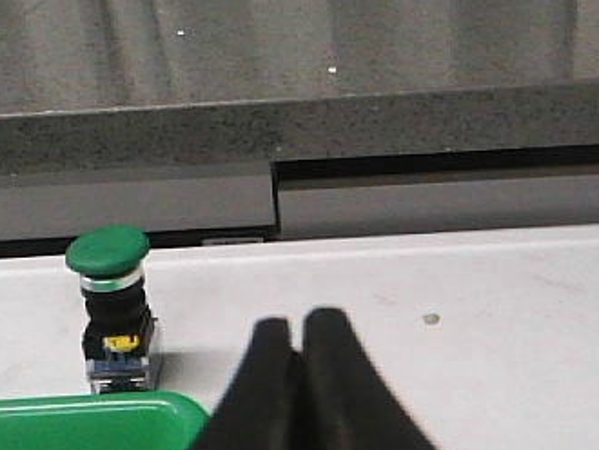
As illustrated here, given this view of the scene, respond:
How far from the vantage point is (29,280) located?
0.55 meters

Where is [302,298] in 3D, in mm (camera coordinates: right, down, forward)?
(2, 41, 509)

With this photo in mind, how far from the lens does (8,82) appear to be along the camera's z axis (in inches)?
22.96

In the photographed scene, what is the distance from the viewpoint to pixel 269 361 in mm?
99

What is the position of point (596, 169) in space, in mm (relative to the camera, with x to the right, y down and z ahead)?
(181, -34, 548)

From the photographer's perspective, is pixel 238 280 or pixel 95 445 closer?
pixel 95 445

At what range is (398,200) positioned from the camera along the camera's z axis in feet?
1.83

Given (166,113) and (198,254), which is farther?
(198,254)

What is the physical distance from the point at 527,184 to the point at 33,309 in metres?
0.30

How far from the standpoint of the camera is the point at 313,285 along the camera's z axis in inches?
20.46

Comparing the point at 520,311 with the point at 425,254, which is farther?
the point at 425,254

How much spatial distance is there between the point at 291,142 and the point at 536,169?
0.503 ft

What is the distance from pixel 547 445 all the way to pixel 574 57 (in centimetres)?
25.8

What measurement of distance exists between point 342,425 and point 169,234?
19.51 inches

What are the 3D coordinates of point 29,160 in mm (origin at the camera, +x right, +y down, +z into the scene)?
(-161, -39, 534)

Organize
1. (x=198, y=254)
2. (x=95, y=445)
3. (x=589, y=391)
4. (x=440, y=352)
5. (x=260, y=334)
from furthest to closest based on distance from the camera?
(x=198, y=254)
(x=440, y=352)
(x=589, y=391)
(x=95, y=445)
(x=260, y=334)

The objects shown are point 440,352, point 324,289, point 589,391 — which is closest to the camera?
point 589,391

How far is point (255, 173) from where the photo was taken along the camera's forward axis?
1.792ft

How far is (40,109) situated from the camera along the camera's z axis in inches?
20.87

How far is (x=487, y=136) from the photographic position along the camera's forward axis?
0.52 metres

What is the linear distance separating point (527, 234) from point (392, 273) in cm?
9.2

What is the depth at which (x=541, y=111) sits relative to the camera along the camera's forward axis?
513 mm

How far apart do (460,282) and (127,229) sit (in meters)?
0.19
